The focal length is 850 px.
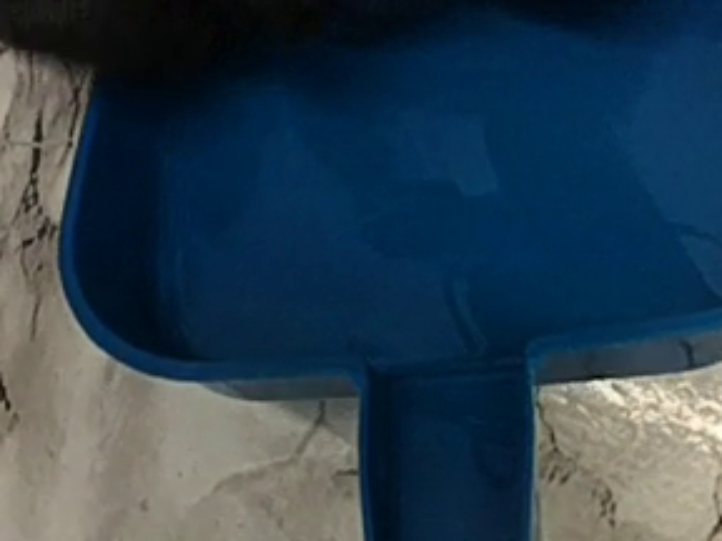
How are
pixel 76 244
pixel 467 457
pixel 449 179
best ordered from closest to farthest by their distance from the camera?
pixel 467 457, pixel 76 244, pixel 449 179

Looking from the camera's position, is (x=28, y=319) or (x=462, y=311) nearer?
(x=462, y=311)

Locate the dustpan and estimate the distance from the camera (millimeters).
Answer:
(467, 209), 138 millimeters

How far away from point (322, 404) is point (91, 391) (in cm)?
4.7

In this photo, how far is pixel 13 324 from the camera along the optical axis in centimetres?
16.6

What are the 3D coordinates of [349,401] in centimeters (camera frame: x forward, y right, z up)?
(15.3, -0.2, -2.4)

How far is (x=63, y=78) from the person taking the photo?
17.2 cm

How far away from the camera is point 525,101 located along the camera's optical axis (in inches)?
5.56

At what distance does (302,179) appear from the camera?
0.473ft

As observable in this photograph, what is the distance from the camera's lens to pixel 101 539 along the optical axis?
0.157 metres

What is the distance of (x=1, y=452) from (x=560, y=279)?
0.117m

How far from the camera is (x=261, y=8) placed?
0.127m

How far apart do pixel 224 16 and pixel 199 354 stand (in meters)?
0.055

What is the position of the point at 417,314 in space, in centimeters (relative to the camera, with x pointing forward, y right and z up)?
(13.3, 0.9, -0.7)

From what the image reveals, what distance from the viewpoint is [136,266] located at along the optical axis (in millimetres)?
135

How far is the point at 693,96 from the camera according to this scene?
0.135 meters

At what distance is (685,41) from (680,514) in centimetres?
8.5

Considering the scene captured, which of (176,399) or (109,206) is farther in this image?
(176,399)
